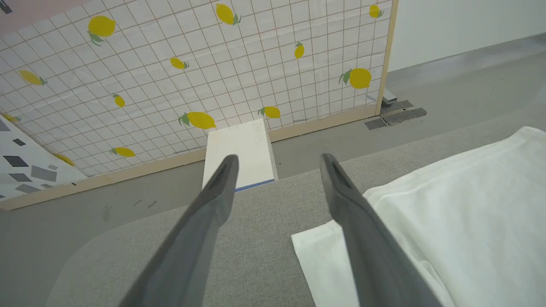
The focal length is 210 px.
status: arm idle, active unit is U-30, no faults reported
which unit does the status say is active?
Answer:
the active unit is U-30.
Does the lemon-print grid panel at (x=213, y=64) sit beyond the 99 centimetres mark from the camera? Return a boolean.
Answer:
False
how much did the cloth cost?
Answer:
can't tell from a photo
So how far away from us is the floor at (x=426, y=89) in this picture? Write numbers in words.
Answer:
Ninety-five centimetres.
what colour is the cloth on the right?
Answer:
the cloth is white.
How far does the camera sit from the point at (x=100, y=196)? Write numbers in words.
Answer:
Ninety-two centimetres.
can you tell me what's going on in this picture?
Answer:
a two-fingered gripper is over a grey surface with a white cloth on it, with a flat white item and a lemon-patterned panel further back.
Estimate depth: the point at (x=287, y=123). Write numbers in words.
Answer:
Eighty-five centimetres.
